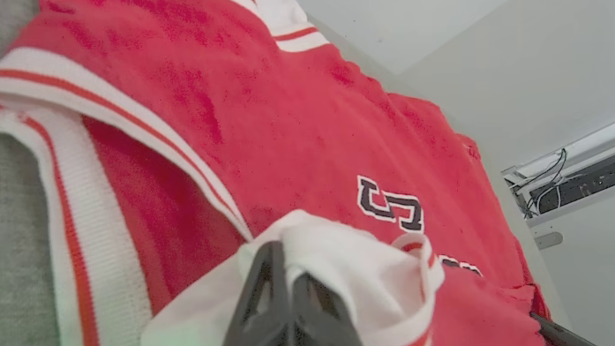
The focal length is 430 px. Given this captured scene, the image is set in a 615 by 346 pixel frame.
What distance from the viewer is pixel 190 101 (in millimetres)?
179

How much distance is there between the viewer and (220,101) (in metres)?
0.190

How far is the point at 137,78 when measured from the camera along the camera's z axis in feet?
0.531

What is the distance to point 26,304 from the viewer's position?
0.104 metres

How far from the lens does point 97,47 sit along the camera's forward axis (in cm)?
15.6

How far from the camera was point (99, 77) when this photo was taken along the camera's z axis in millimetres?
149

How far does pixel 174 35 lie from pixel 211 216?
0.276ft

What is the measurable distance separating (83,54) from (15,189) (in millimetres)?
58

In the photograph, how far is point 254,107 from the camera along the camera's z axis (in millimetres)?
209

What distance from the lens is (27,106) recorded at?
132mm

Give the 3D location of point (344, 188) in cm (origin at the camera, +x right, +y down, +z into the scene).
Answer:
(1.9, 0.8, 23.2)

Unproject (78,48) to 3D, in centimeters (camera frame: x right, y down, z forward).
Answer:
(-8.0, -4.4, 15.0)

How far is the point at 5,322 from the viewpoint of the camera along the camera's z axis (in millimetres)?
99

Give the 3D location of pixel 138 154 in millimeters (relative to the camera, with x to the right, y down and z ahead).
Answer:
(-59, -7, 151)
